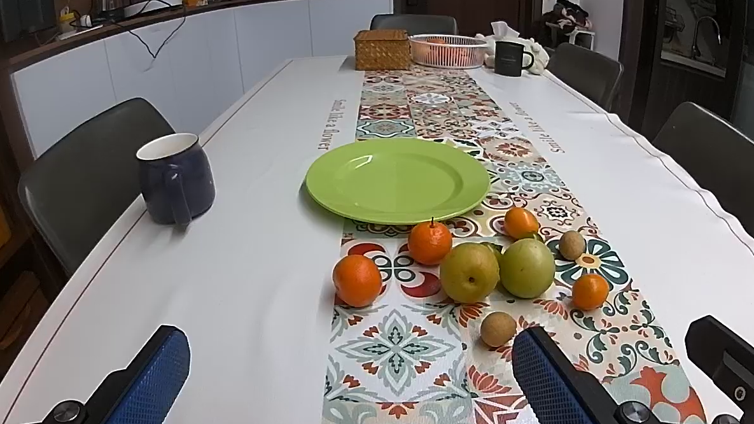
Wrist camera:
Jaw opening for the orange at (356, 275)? Around 3.7 cm
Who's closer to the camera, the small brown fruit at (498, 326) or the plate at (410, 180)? The small brown fruit
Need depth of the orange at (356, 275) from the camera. Around 30.1 cm
